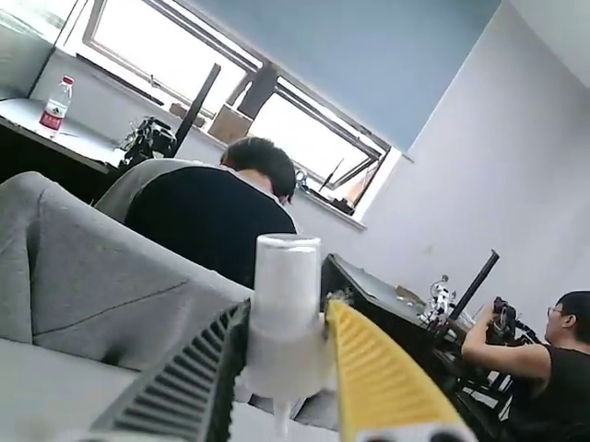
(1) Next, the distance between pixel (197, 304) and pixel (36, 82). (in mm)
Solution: approximately 1885 millimeters
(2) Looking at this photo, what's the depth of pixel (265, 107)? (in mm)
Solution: approximately 2301 millimeters
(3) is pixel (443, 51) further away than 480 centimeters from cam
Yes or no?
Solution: no
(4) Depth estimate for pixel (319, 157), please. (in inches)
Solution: approximately 95.1 inches
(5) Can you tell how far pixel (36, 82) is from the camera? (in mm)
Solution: approximately 1909 millimeters
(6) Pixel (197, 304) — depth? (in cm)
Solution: approximately 54.4 centimeters
